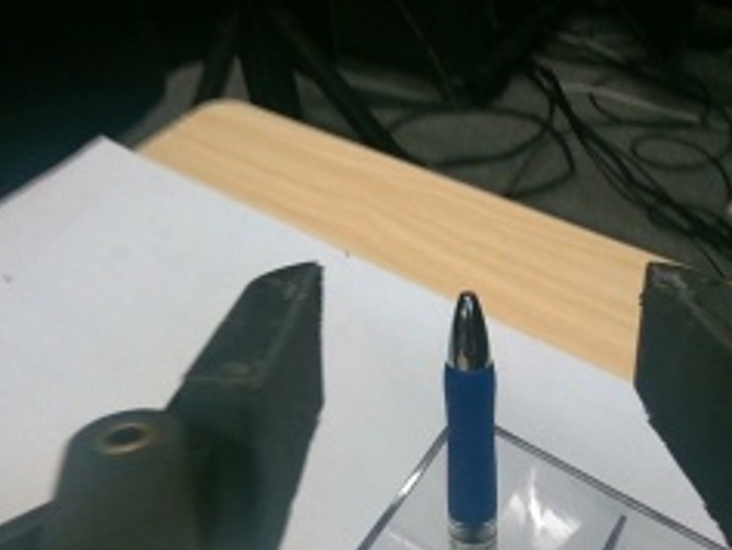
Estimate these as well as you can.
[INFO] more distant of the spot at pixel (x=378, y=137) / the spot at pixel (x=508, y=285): The spot at pixel (x=378, y=137).
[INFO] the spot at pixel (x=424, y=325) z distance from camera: 31.0 centimetres.
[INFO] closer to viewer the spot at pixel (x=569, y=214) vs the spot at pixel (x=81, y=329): The spot at pixel (x=81, y=329).
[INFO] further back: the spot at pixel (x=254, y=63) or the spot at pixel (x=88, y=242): The spot at pixel (x=254, y=63).
